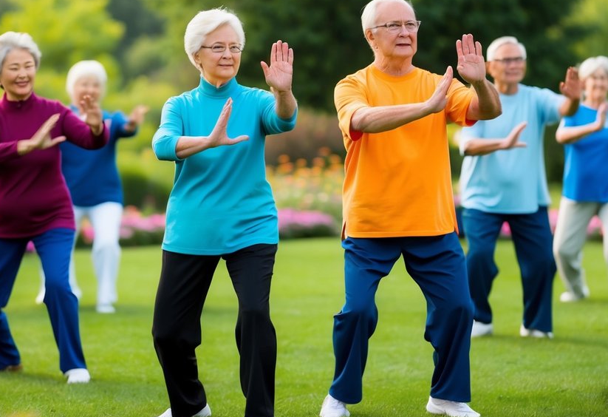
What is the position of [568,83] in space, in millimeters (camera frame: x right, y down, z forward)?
(2011, -948, 7786)

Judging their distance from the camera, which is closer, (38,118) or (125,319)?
(38,118)

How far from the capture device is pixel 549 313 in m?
8.42

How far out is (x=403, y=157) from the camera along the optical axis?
18.2ft

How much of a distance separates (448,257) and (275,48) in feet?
4.99

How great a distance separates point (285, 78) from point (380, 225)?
1.06 m

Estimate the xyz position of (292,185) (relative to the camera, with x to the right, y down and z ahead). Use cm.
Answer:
(-23, -47, 2069)

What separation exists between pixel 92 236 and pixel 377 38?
11.8m

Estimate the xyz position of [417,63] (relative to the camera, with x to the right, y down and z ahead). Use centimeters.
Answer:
(337, -431, 3032)

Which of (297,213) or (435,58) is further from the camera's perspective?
(435,58)

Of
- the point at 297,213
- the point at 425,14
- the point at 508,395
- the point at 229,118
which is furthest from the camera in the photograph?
the point at 425,14

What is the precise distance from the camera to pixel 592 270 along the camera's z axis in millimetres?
13140

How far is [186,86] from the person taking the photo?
152 ft

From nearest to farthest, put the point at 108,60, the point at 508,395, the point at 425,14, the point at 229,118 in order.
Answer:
the point at 229,118 → the point at 508,395 → the point at 425,14 → the point at 108,60

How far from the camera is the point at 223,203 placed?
5.25 metres

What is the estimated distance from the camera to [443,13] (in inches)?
1149

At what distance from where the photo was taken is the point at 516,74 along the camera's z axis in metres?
8.17

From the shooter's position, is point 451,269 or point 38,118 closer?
point 451,269

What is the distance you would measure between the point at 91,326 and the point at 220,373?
2359 mm

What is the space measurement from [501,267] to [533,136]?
5651 millimetres

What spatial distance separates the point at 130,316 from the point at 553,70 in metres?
23.8

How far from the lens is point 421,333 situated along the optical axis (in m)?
8.80

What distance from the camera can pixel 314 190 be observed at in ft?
67.0
